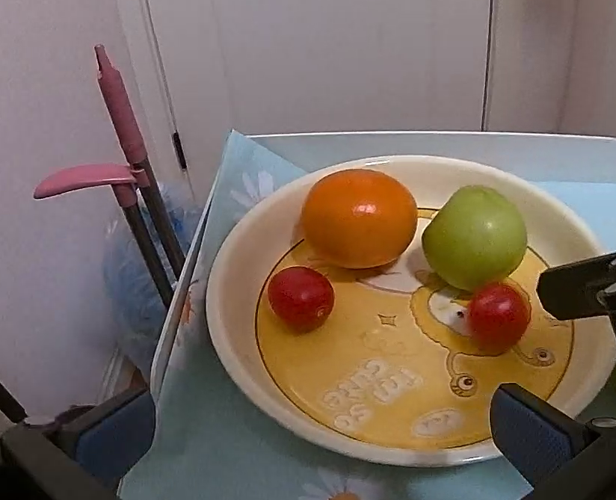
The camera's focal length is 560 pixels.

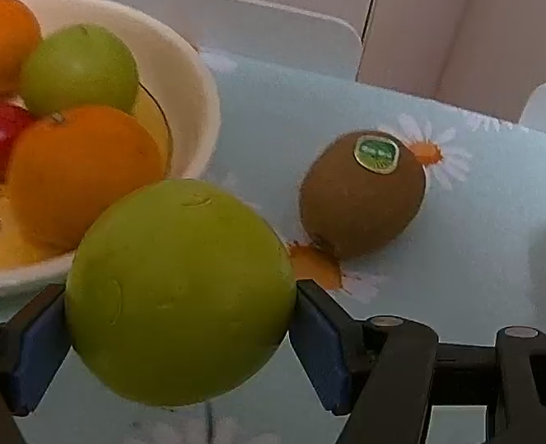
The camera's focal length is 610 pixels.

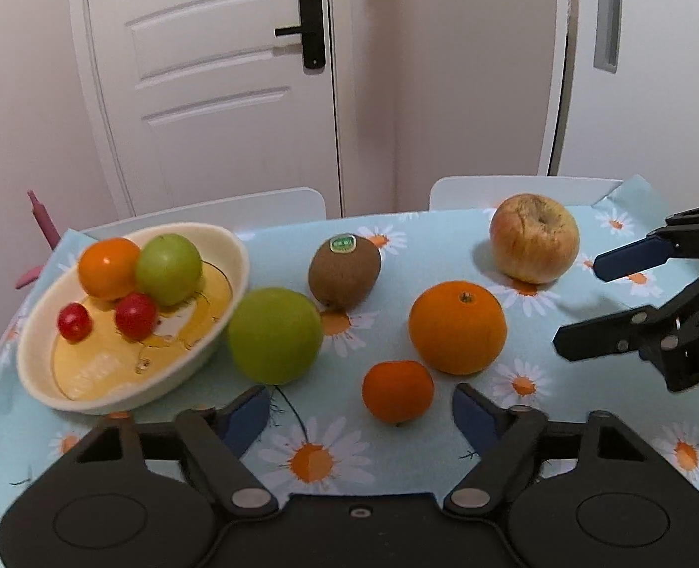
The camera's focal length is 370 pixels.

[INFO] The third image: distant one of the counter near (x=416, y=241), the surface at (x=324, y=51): surface at (x=324, y=51)
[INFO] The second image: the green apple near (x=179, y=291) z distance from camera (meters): 0.122
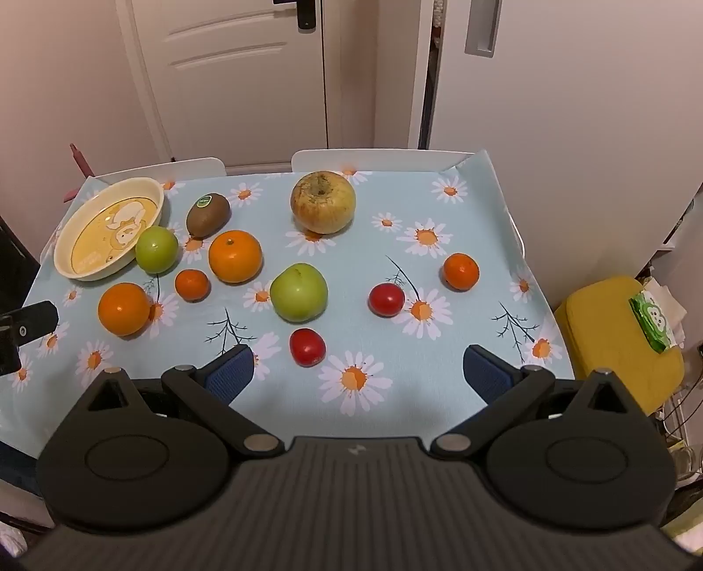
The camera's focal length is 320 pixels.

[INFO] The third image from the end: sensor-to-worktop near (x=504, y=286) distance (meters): 0.263
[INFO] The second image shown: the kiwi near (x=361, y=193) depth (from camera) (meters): 0.242
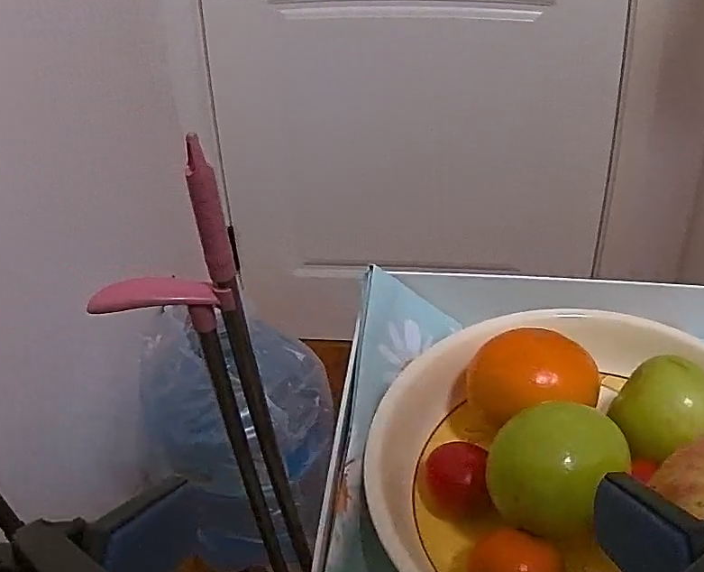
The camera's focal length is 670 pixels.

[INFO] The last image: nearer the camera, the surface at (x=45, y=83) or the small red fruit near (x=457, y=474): small red fruit near (x=457, y=474)
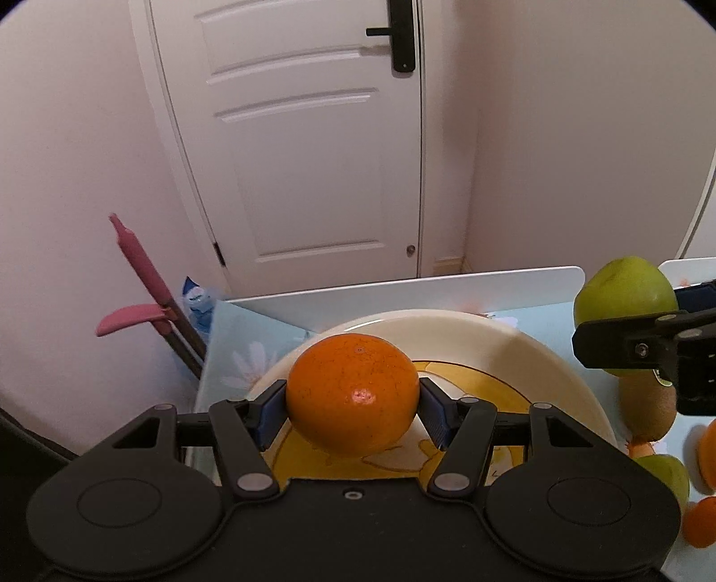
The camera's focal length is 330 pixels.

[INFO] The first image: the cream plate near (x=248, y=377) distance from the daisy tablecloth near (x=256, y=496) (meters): 0.051
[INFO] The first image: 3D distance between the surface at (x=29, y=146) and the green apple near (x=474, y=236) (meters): 0.813
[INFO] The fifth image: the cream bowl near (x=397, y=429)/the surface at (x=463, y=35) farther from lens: surface at (x=463, y=35)
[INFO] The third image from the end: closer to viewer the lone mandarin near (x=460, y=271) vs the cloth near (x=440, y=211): lone mandarin
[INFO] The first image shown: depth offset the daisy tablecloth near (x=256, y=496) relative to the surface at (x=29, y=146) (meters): -0.622
